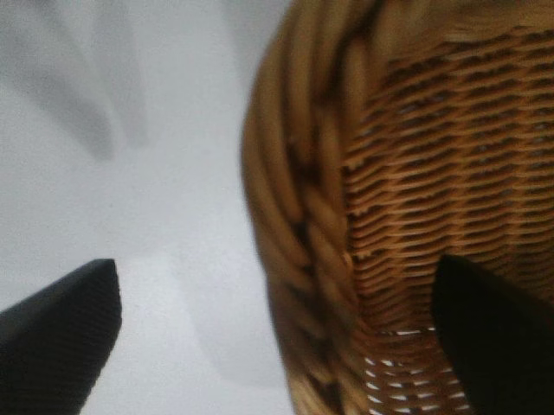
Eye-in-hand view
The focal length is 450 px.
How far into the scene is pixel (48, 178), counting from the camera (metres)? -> 0.157 metres.
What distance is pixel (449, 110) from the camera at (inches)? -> 6.0 inches.
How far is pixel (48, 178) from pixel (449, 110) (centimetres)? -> 14.1 centimetres.
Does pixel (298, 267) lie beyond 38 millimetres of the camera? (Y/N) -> Y.
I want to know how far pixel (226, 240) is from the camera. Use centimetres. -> 18.1 centimetres.
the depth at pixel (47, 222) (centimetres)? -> 16.4 centimetres.
